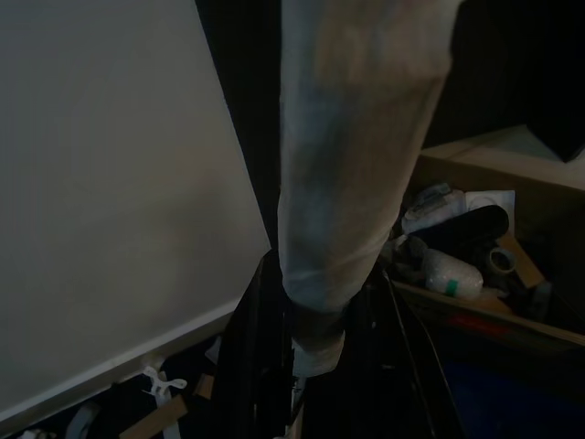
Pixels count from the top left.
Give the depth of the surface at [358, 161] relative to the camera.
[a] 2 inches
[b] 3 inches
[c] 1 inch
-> b
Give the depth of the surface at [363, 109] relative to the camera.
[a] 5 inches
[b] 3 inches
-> b
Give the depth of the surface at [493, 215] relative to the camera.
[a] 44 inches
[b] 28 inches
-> b
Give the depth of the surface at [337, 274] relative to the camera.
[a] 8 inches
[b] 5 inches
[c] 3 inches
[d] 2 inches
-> c
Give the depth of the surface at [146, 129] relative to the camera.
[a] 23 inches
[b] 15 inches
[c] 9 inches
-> b
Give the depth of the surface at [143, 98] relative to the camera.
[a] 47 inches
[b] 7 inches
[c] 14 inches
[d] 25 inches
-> c
